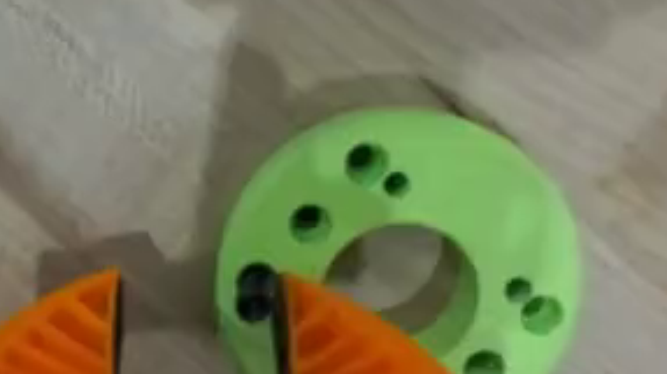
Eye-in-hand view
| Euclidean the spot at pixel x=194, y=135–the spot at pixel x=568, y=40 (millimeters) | 95 |
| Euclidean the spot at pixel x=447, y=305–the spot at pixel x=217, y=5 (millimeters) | 97 |
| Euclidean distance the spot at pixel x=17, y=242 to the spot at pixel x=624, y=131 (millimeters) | 159 |
